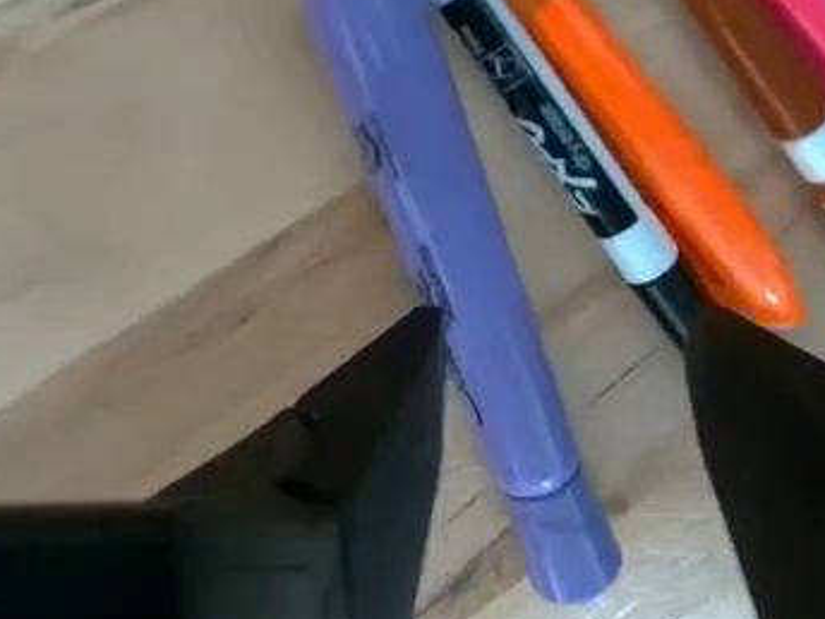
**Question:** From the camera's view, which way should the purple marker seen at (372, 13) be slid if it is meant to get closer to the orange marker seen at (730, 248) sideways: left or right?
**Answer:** Right

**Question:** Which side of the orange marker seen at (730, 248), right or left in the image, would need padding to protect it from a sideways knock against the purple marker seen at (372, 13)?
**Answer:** Left

